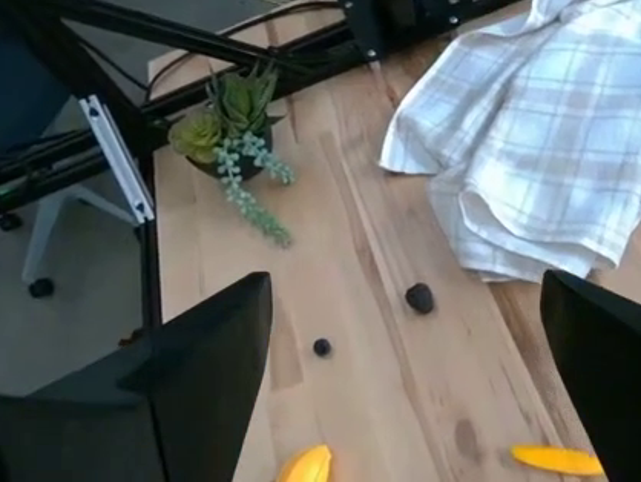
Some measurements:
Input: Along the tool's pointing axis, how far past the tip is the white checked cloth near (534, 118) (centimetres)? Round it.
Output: Roughly 40 cm.
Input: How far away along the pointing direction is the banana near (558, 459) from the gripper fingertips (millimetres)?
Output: Around 172 mm to go.
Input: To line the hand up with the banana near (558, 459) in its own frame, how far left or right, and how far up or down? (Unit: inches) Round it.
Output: Aligning the claw with the banana near (558, 459) in the gripper's frame takes 5 in to the right and 9 in down.
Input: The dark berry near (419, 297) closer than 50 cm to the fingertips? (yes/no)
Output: yes
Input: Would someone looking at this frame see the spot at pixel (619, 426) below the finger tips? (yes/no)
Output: Yes.
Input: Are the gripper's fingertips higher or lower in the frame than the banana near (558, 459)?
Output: The gripper's fingertips are higher in the frame.
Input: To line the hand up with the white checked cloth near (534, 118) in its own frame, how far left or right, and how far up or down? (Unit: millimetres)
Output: It's 157 mm to the right and 38 mm down in the gripper's frame.
